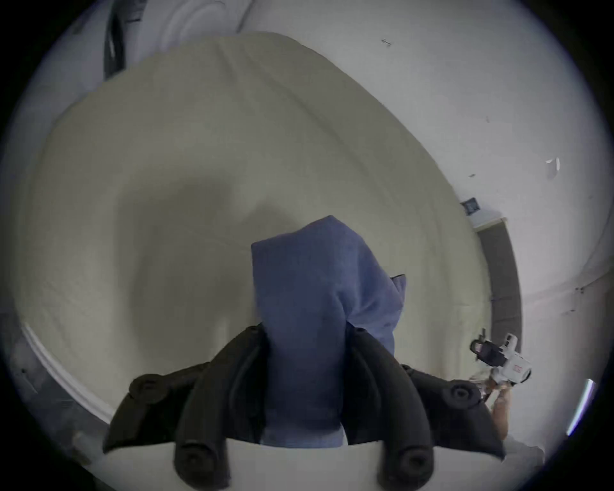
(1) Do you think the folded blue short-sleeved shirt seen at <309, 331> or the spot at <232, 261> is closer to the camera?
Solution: Looks like the folded blue short-sleeved shirt seen at <309, 331>.
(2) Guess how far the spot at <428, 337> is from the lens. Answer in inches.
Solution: The spot at <428, 337> sits about 11.1 in away.
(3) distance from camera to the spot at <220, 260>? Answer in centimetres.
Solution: I'd estimate 15.0 cm.
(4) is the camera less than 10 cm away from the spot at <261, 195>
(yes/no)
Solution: No
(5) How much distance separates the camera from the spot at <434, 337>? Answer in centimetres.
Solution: 29.4 cm from the camera.
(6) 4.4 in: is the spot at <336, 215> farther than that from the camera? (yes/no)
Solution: Yes
